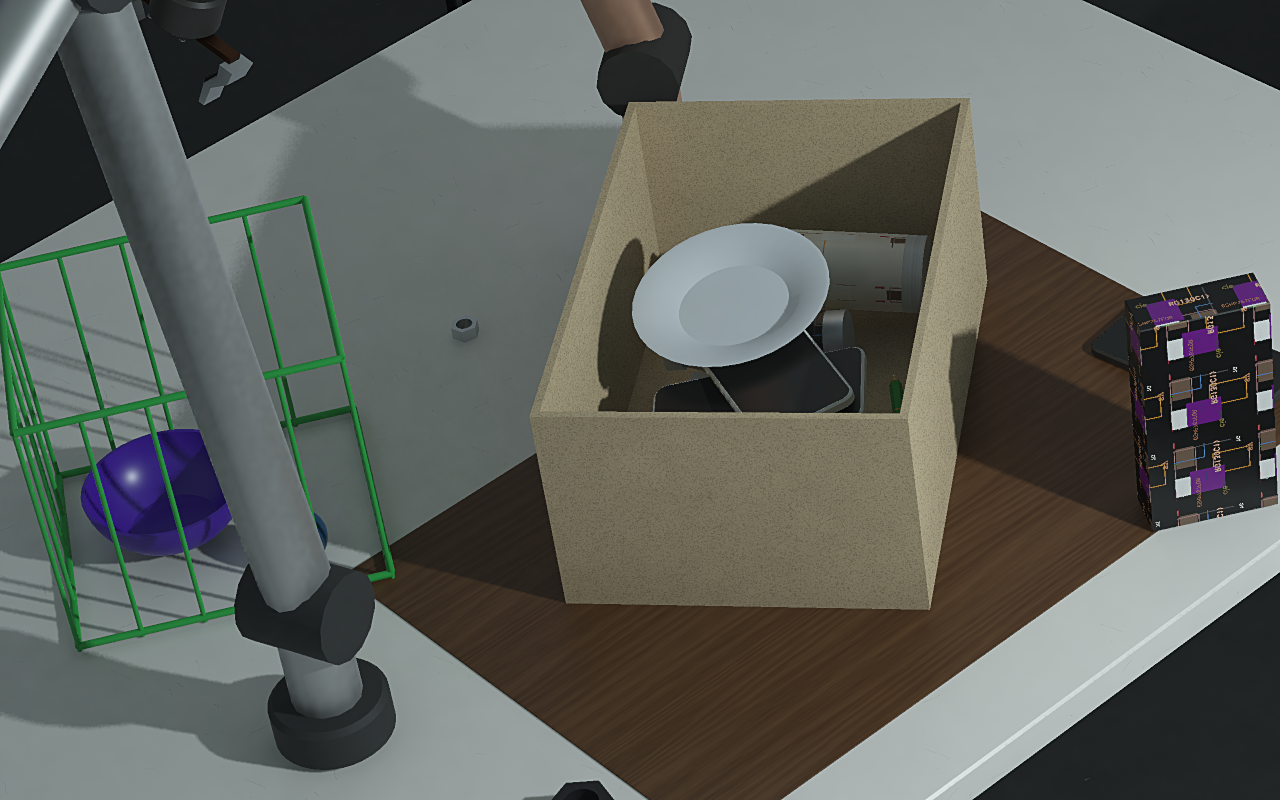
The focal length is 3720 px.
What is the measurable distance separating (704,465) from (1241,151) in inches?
25.81

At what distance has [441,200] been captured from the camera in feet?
10.03

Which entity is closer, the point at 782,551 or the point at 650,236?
the point at 782,551

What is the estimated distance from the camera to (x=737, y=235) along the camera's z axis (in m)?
2.72

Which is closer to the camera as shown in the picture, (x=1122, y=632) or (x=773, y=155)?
(x=1122, y=632)

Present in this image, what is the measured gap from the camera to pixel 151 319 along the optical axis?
298.0 cm

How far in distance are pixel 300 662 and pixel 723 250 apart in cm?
46.4

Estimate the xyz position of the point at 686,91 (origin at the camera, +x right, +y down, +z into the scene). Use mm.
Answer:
(39, -260, 3136)

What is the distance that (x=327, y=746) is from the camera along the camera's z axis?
8.257 ft

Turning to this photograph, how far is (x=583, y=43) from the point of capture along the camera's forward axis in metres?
3.22

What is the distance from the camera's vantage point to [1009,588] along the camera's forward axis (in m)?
2.59

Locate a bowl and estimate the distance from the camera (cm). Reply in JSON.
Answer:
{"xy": [148, 496], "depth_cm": 278.4}

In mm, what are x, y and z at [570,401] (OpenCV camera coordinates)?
(-49, 1, 2622)

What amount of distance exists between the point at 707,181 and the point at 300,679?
0.57 m

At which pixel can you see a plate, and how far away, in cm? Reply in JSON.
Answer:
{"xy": [730, 295], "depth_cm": 269.4}

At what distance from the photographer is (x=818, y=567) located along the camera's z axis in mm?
2573

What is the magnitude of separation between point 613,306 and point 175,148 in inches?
23.63

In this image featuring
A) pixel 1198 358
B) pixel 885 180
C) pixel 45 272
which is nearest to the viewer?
pixel 1198 358

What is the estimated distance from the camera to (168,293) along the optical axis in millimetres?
2270
